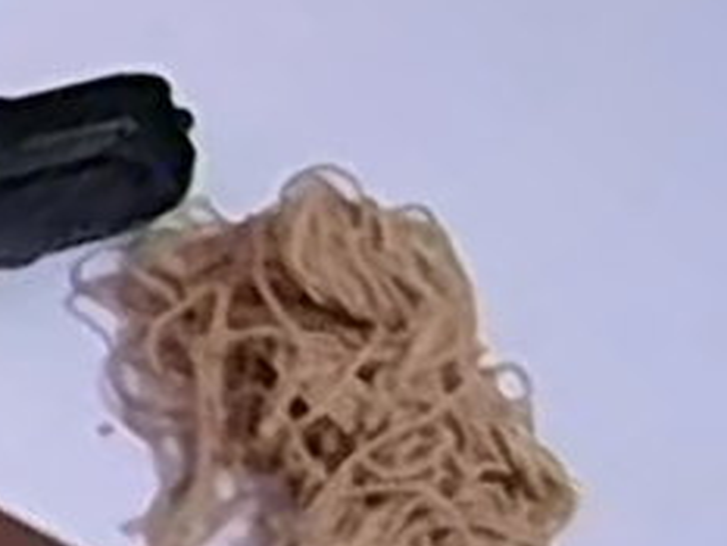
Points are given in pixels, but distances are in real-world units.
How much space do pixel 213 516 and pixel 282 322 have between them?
62mm

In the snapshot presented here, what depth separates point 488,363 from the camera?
2.018 feet

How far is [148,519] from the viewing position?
1.916 ft

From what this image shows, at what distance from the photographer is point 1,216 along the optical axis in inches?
25.35

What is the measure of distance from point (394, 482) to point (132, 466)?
8.1 cm

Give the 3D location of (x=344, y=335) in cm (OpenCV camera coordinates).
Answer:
(-0.5, 1.7, 56.1)

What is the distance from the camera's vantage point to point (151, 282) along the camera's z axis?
0.61 metres

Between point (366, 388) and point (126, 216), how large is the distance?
125 millimetres

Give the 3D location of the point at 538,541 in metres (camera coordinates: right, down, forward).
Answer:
(0.047, 0.073, 0.575)

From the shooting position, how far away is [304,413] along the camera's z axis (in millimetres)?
554

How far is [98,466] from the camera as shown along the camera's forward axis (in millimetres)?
595

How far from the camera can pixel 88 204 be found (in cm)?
64.8

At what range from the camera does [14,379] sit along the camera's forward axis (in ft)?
2.01

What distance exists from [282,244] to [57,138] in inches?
4.58

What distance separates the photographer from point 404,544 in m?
0.56

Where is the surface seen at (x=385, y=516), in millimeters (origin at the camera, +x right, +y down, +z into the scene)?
(6, 65, 563)
